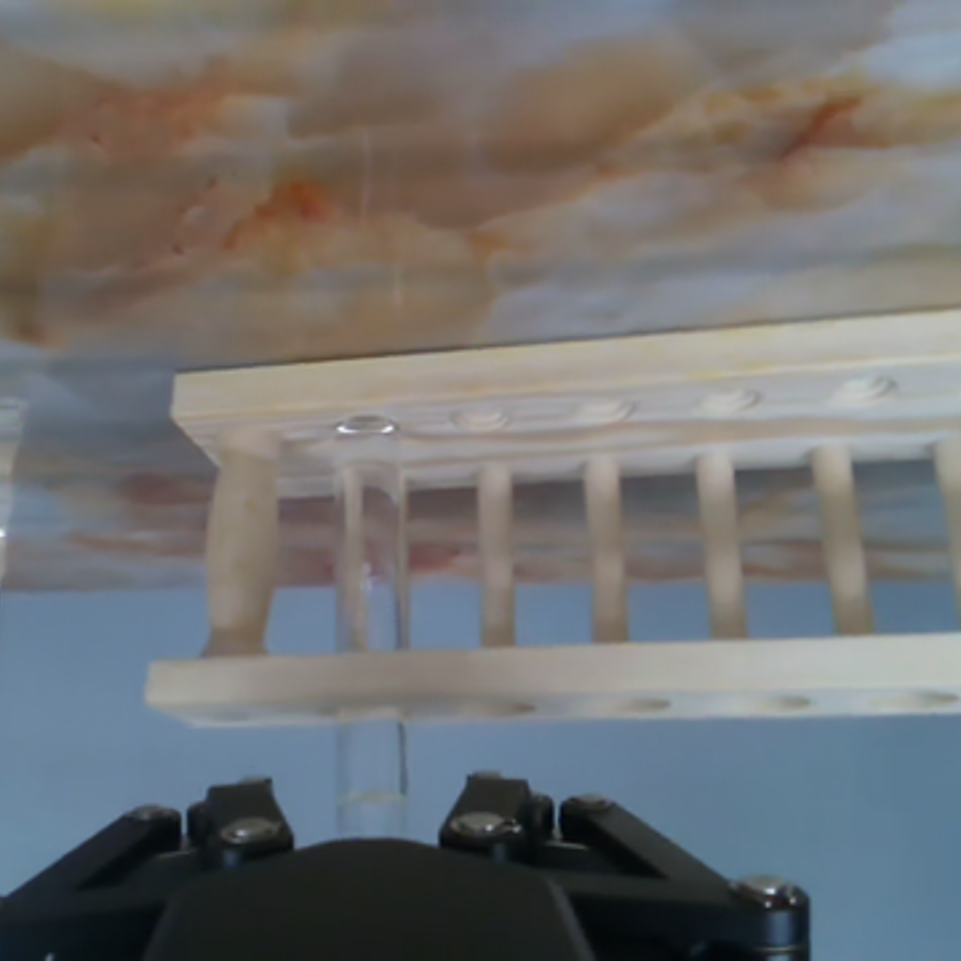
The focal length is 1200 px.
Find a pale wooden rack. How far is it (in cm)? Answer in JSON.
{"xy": [948, 385], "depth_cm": 27.0}
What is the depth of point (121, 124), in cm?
20.2
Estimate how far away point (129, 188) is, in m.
0.22
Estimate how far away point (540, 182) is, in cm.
21.8
